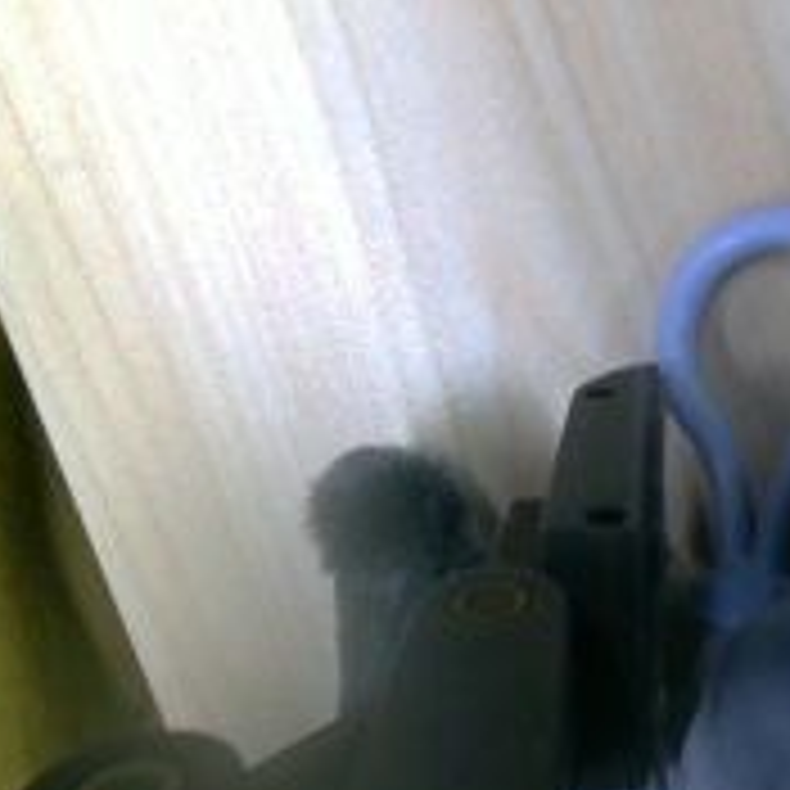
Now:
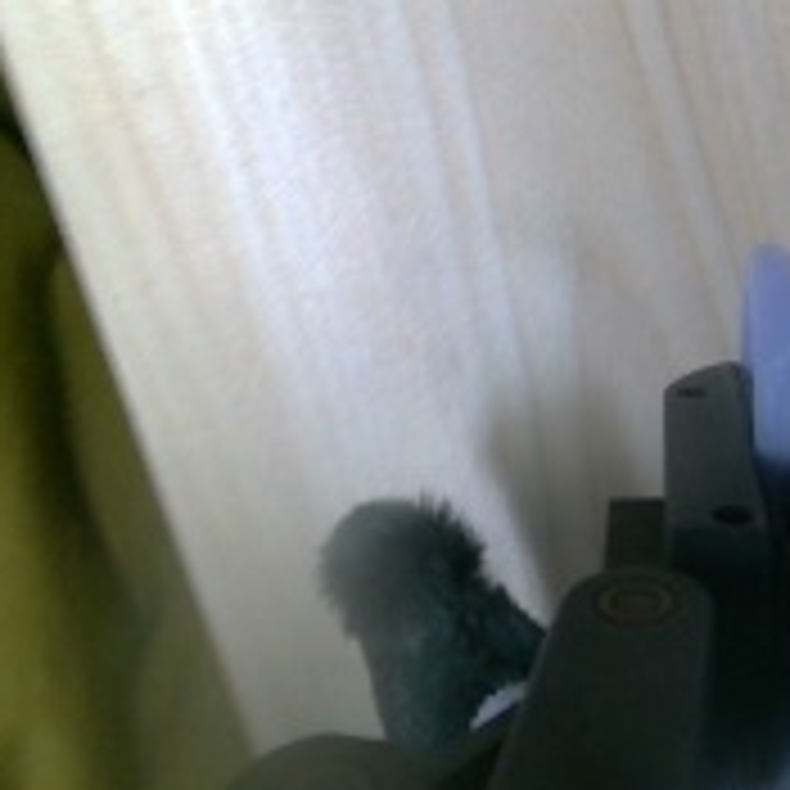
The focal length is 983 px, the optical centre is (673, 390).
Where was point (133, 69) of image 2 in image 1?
[51, 143]
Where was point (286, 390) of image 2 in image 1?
[219, 455]
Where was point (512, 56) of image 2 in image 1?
[412, 94]
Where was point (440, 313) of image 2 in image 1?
[363, 363]
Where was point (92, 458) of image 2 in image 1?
[73, 547]
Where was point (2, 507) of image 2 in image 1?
out of view
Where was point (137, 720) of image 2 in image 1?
out of view
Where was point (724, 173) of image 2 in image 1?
[633, 193]
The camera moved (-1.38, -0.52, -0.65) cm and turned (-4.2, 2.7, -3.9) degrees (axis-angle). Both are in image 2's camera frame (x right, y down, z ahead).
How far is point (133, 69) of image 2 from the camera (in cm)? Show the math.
Same point in image 1: (51, 143)
Lens distortion: small
Without the rotation = (51, 143) rotated by (4.2, -2.7, 3.9) degrees = (-10, 9)
Shift in x = -10 - 133 = -143 px
Pixels from centre = -10 - 673 = -683 px
Depth = (focal length · move right - pixels from centre · move ahead) / shift = (983 · (-1.38) - (-683) · (-0.65)) / (-143) = (-1356.54 - 443.95) / (-143) = -1800.49 / (-143) = 12.6 cm
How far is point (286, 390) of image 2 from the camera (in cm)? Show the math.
Same point in image 1: (219, 455)
Lens distortion: small
Without the rotation = (219, 455) rotated by (4.2, -2.7, 3.9) degrees = (161, 350)
Shift in x = 161 - 286 = -125 px
Pixels from centre = 161 - 673 = -512 px
Depth = (focal length · move right - pixels from centre · move ahead) / shift = (983 · (-1.38) - (-512) · (-0.65)) / (-125) = (-1356.54 - 332.8) / (-125) = -1689.34 / (-125) = 13.5 cm
